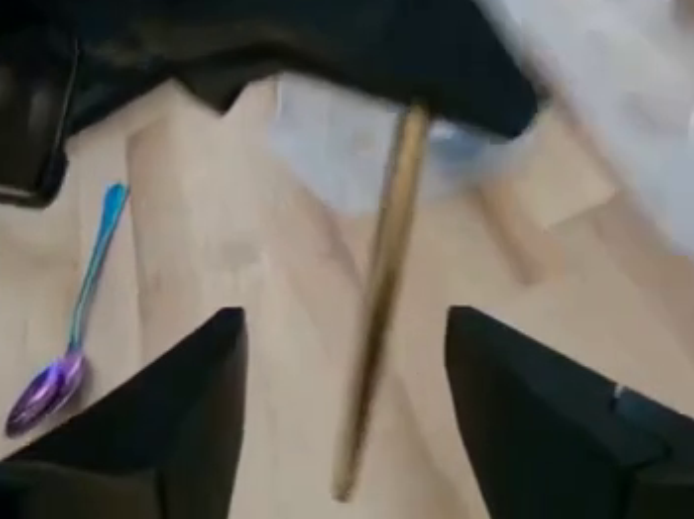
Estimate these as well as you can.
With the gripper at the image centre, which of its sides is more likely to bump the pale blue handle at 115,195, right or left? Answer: left
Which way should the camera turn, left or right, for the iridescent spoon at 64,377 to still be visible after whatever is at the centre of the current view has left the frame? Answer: left
